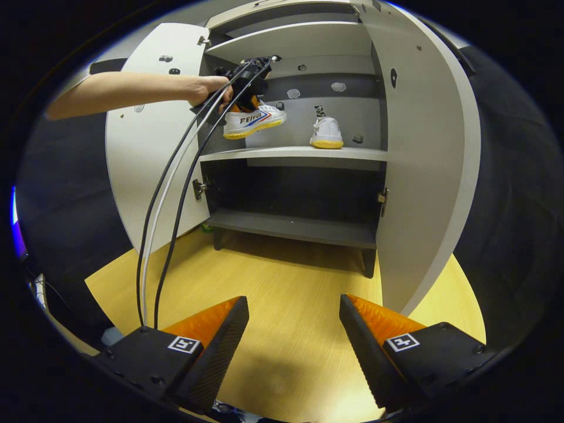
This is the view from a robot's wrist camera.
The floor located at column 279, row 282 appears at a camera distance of 43.2 cm.
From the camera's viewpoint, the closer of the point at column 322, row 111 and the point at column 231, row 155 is the point at column 231, row 155.
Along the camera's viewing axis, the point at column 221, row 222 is 50.4 cm out.
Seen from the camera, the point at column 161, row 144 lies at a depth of 34.0 cm.
